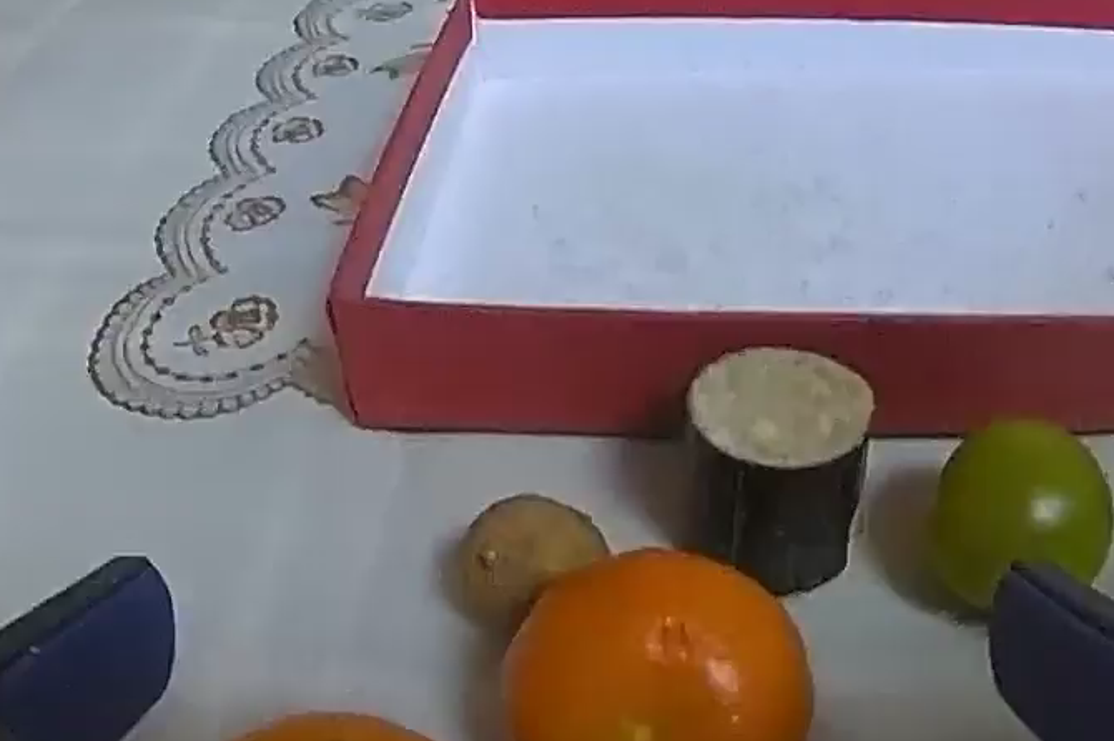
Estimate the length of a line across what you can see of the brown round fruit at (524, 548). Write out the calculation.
Real size: about 2.5 cm
Endpoints: (460, 599), (574, 510)
Apparent size = sqrt((574 - 460)^2 + (599 - 510)^2) = 145 px
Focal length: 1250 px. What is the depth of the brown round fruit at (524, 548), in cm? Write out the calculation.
Depth = focal length * real size / apparent size = 1250 * 2.5 / 145 = 21.6 cm
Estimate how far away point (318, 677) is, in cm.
20.8
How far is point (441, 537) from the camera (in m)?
0.236
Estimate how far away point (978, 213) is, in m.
0.325
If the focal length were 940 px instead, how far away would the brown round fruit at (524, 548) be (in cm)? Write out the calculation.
Depth = focal length * real size / apparent size = 940 * 2.5 / 145 = 16.2 cm
